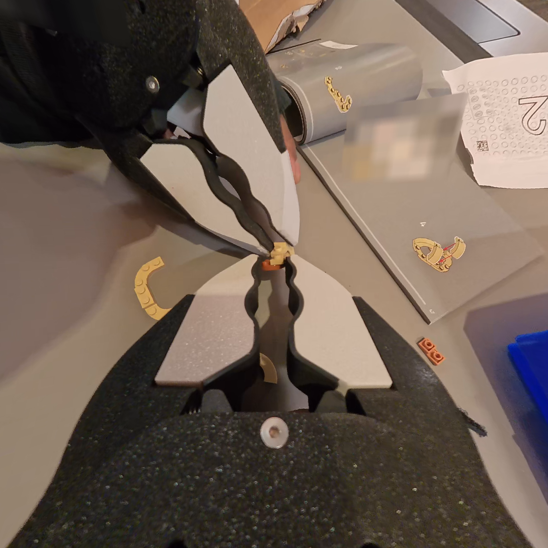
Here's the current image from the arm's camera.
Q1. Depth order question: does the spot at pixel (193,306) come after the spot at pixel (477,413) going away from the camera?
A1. no

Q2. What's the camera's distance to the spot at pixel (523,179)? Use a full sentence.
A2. The spot at pixel (523,179) has a depth from the camera of 8 inches.

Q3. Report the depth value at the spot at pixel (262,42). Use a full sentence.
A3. Looking through the camera, the spot at pixel (262,42) is about 11 inches away.

